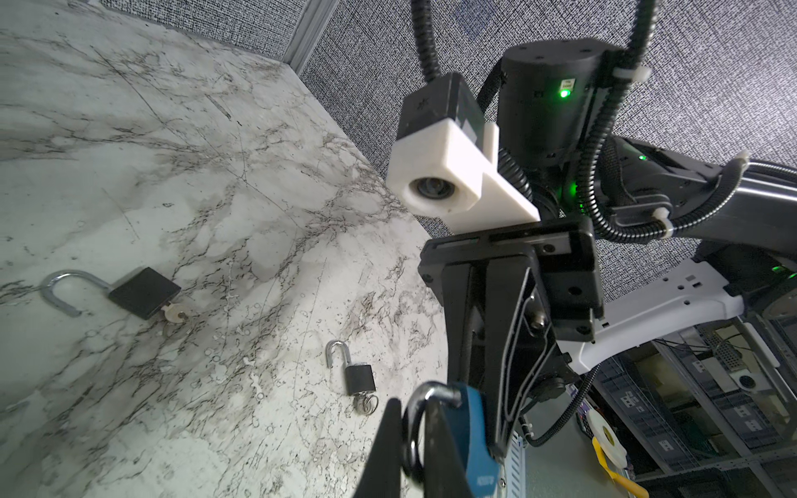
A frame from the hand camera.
Prompt: To center the gripper on the lock at [358, 374], go left or right?
Response: left

Prompt: Would the gripper still be short of the padlock at [145, 294] after advancing 30 centimeters in the direction it points?
Response: No.

Prompt: Report the depth value at the lock at [358, 374]. Answer in centimetres. Just the number.
Response: 31.2

Prompt: Should the end effector go left or right so it's aligned with the padlock at [145, 294]?
Response: left

